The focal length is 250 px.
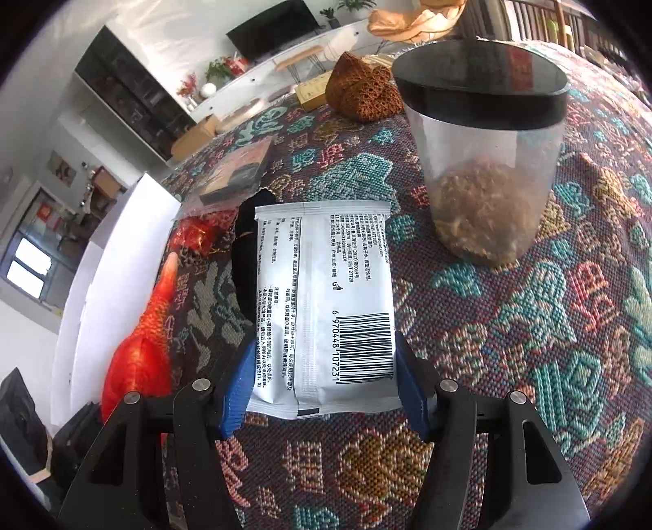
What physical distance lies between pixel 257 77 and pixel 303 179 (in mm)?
2706

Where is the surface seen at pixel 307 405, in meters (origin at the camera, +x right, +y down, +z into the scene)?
(-0.006, 0.059, 0.099)

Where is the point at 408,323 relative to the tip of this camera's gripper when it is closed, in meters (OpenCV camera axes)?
(0.053, -0.003, 0.021)

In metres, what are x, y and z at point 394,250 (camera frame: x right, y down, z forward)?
(0.052, -0.014, 0.179)

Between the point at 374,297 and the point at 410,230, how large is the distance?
8.9 centimetres

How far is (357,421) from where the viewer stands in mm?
134

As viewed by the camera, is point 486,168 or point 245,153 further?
point 245,153

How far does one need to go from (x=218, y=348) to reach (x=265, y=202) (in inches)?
5.52

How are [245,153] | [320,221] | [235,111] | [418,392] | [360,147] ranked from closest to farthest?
[418,392]
[320,221]
[360,147]
[245,153]
[235,111]

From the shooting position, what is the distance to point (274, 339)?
109mm

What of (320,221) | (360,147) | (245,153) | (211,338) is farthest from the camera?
(245,153)

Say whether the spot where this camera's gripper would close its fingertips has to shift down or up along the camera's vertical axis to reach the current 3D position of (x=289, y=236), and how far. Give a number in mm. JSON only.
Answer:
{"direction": "up", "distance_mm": 55}

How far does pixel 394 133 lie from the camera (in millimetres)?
241

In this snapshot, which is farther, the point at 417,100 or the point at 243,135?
the point at 243,135

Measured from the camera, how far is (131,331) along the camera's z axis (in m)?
0.27

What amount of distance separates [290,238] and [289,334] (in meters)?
0.05

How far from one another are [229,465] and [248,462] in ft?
0.07

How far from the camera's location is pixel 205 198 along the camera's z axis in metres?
0.24

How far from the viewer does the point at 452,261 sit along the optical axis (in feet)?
0.51

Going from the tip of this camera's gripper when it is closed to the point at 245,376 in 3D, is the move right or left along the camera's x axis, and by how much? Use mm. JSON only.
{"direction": "left", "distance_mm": 31}

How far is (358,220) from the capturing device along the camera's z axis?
5.55 inches

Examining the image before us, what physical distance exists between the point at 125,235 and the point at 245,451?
0.33 m

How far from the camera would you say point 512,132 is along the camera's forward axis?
0.199 feet

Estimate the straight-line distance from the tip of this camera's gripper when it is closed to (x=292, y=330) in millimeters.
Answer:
26

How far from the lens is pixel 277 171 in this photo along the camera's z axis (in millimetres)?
305

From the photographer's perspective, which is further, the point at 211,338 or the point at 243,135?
the point at 243,135

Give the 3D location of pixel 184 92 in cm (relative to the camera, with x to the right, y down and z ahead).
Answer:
(-164.8, -212.9, 211.8)
